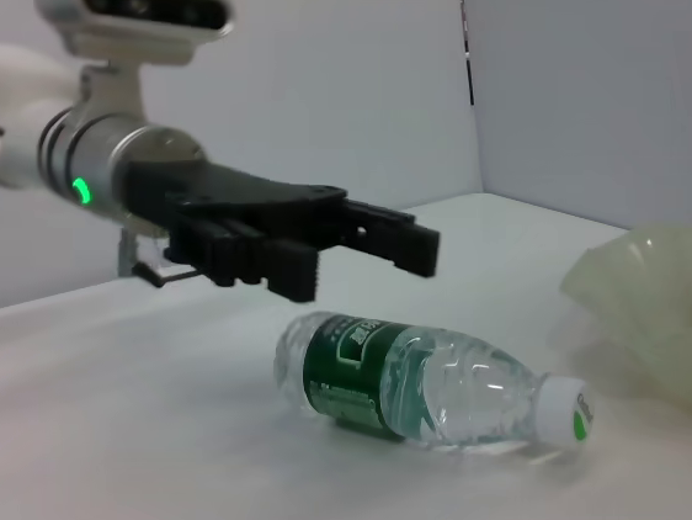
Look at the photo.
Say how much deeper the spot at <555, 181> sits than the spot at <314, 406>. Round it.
Roughly 36cm.
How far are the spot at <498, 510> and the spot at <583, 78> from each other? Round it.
About 48cm apart.
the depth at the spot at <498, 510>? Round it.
34cm.
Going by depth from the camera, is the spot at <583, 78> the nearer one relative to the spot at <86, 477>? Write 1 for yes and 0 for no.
0
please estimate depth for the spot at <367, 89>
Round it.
I'd say 85cm.
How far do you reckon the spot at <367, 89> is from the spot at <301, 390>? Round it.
About 50cm, straight-line.
